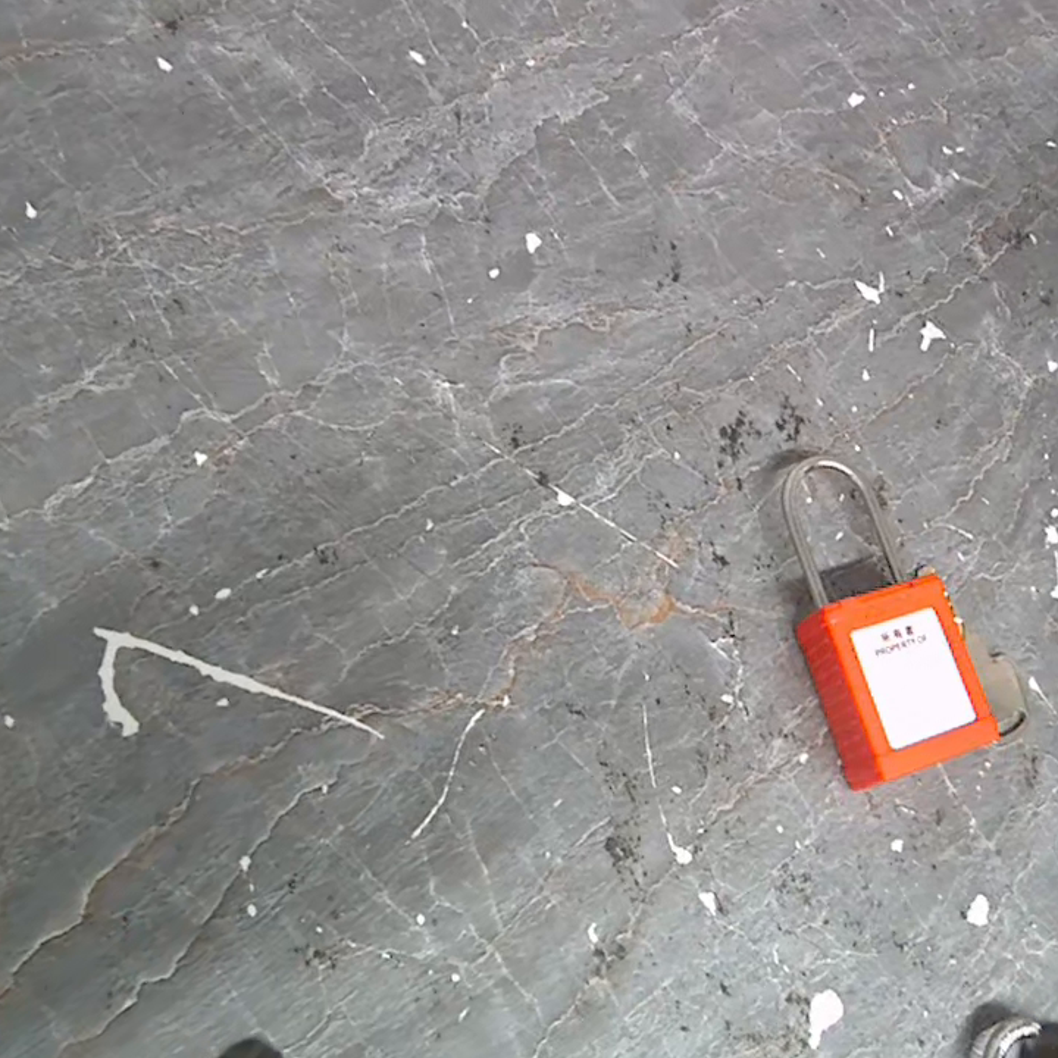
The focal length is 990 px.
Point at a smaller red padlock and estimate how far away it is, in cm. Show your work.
Location: (889, 657)
Endpoints: (798, 639), (943, 586)
Size in the image = √((943 - 798)² + (639 - 586)²) = 154 px
Actual size ≈ 4.2 cm
Distance = focal length × actual size / size in the image = 990 × 4.2 / 154 = 27.0 cm
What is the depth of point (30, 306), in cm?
25.2
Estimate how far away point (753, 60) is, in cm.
34.7
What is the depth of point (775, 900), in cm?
25.3
